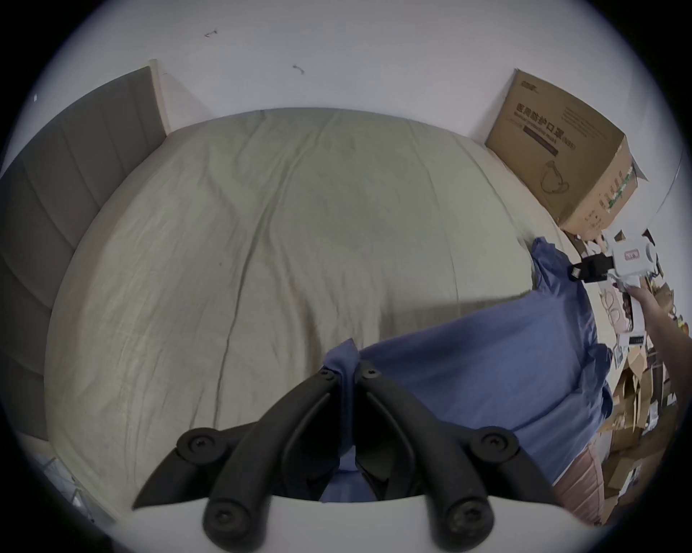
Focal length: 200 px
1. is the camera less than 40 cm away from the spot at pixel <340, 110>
no
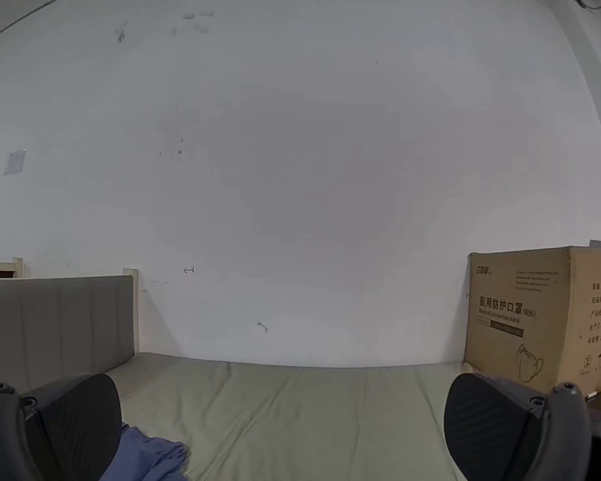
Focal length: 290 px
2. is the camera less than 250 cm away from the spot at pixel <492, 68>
yes
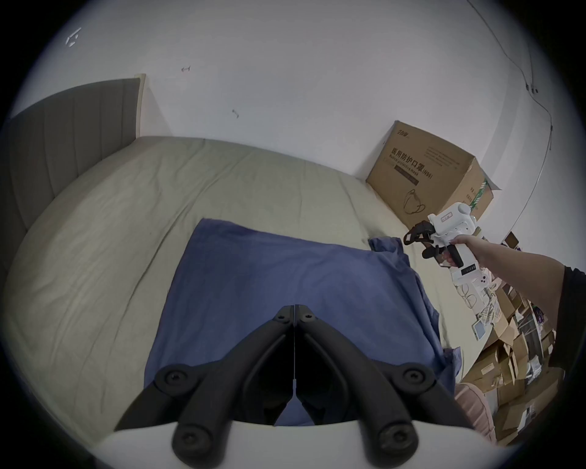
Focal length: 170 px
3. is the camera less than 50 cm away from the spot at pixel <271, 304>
yes
